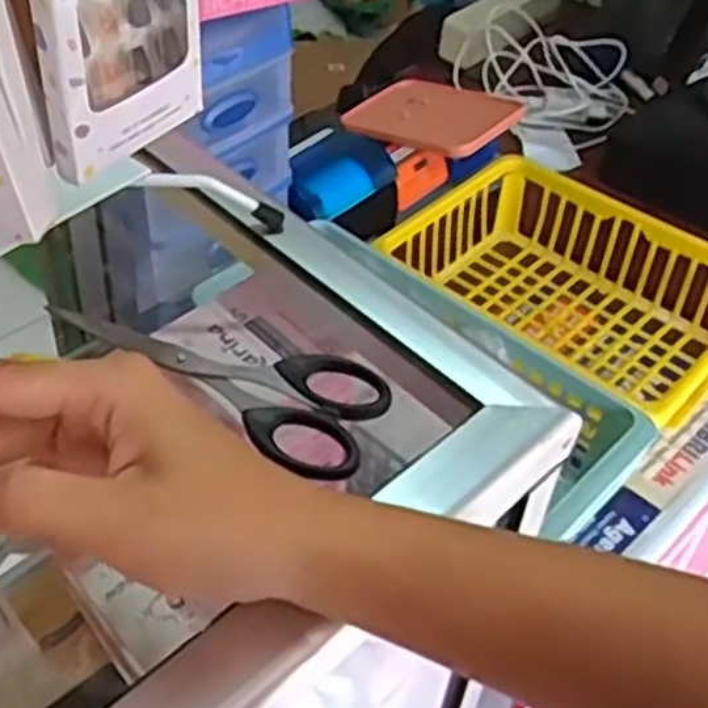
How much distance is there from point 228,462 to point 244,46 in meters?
0.400

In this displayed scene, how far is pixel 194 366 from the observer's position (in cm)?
39.4

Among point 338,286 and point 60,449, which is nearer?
point 60,449

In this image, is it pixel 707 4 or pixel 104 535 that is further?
pixel 707 4

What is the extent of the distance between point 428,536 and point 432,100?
674mm

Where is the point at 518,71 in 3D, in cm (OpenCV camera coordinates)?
(17.8, -30.6, 100.7)

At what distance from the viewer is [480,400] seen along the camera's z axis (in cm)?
39.9

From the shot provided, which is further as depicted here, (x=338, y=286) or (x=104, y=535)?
(x=338, y=286)

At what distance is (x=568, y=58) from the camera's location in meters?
1.021

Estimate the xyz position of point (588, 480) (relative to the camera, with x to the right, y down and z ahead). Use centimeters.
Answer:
(14.8, 7.9, 63.0)

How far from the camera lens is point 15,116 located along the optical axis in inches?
11.22

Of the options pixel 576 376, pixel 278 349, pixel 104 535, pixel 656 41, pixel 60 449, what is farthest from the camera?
pixel 656 41

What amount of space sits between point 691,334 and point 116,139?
0.564 m

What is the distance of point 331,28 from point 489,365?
2286 mm

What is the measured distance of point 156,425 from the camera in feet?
0.916

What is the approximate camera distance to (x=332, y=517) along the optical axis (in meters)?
0.293

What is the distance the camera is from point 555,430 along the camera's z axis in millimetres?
400

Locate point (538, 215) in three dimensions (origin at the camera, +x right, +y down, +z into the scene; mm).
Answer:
(161, -122, 830)

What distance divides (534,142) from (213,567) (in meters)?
0.769

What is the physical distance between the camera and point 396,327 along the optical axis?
0.424m

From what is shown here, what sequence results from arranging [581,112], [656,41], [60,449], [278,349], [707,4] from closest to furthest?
[60,449]
[278,349]
[707,4]
[581,112]
[656,41]

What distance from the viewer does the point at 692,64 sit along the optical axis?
83.4 centimetres

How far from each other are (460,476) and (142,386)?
6.61 inches
